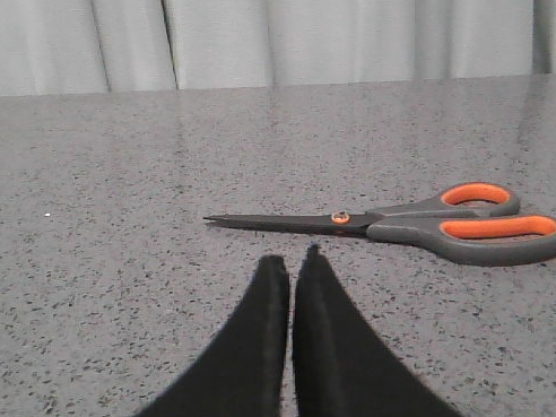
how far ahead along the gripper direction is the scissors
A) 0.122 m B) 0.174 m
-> B
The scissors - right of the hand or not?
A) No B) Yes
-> B
